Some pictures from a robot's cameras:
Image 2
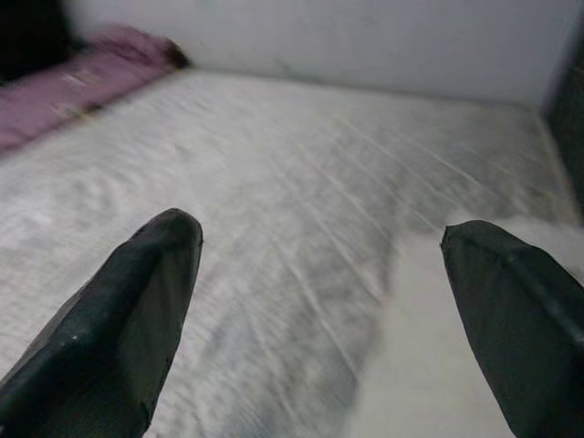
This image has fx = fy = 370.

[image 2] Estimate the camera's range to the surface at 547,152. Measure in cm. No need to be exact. 86 cm
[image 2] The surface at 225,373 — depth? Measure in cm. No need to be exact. 47 cm
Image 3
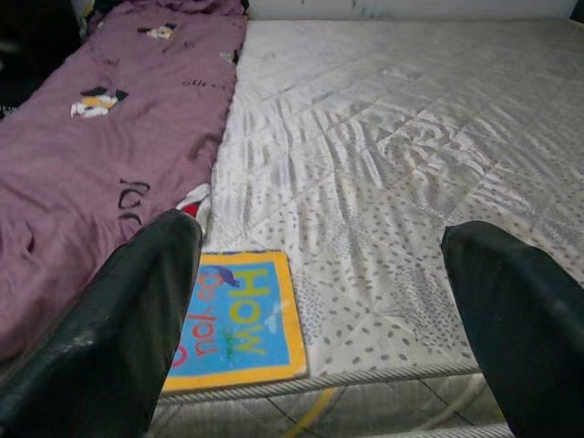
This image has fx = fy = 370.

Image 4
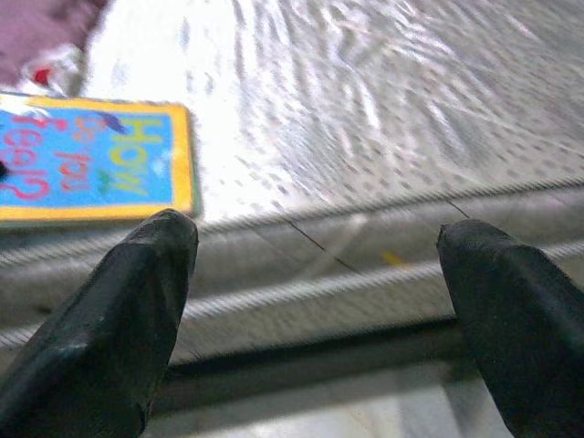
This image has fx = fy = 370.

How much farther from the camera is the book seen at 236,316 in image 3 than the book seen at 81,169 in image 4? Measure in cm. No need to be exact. 6 cm
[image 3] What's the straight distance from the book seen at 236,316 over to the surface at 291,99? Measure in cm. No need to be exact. 57 cm
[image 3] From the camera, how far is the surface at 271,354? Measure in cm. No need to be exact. 36 cm
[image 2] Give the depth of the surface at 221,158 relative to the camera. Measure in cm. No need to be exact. 88 cm
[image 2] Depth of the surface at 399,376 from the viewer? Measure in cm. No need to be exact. 35 cm
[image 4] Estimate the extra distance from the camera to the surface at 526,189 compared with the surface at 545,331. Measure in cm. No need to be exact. 28 cm
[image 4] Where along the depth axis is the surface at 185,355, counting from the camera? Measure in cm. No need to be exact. 40 cm
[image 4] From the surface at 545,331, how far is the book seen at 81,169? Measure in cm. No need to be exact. 35 cm
